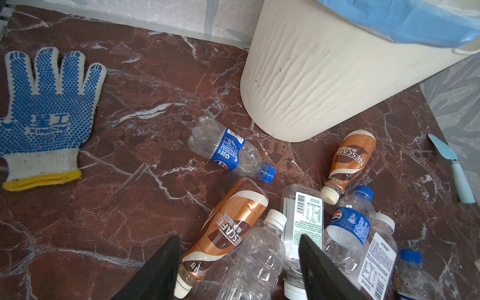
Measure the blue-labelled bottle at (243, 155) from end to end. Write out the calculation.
Real size ≈ 15.6 cm
Edges: (191, 129), (275, 172)
Size in the image = √((275 − 191)² + (172 − 129)²) = 94 px
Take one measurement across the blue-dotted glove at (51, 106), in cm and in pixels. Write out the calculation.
Real size ≈ 21.0 cm
Edges: (45, 184), (57, 49)
Size in the image = √((57 − 45)² + (184 − 49)²) = 136 px
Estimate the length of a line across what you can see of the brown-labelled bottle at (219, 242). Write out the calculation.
Real size ≈ 4.8 cm
Edges: (201, 228), (230, 251)
Size in the image = √((230 − 201)² + (251 − 228)²) = 37 px
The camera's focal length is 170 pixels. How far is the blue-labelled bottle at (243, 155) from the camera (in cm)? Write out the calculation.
Distance = focal length × real size / size in the image = 170 × 15.6 / 94 = 28.2 cm
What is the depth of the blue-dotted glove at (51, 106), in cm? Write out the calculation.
Distance = focal length × real size / size in the image = 170 × 21.0 / 136 = 26.2 cm
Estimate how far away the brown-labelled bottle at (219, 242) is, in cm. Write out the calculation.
Distance = focal length × real size / size in the image = 170 × 4.8 / 37 = 22.1 cm
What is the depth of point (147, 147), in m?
0.280
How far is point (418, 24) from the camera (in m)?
0.125
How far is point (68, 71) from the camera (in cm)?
27.5
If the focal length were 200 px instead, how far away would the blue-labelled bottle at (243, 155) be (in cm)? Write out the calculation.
Distance = focal length × real size / size in the image = 200 × 15.6 / 94 = 33.2 cm
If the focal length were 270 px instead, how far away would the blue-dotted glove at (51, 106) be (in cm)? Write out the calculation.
Distance = focal length × real size / size in the image = 270 × 21.0 / 136 = 41.7 cm
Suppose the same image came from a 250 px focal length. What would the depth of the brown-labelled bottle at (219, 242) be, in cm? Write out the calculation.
Distance = focal length × real size / size in the image = 250 × 4.8 / 37 = 32.4 cm
